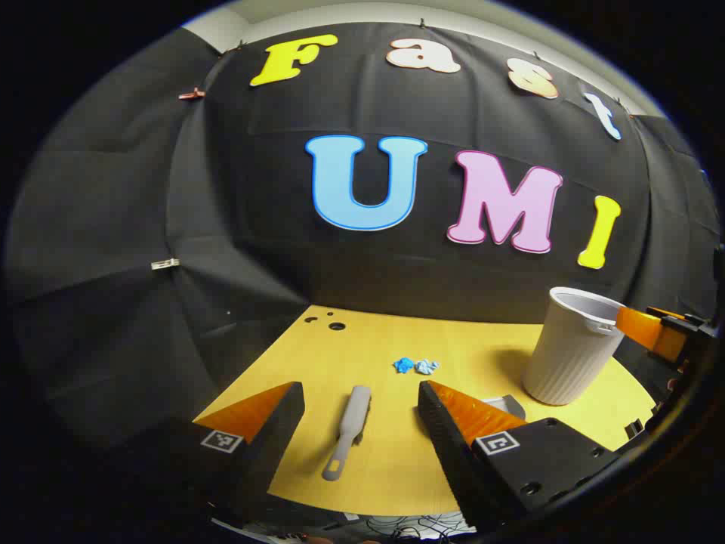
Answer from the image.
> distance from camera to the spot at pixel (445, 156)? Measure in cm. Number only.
58.3
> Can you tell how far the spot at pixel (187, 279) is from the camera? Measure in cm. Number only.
62.0
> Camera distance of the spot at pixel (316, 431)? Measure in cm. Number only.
33.6
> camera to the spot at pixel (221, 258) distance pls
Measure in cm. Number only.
72.0
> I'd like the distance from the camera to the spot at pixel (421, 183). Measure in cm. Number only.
63.0
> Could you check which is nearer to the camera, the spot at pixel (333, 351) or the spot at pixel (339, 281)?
spot at pixel (333, 351)
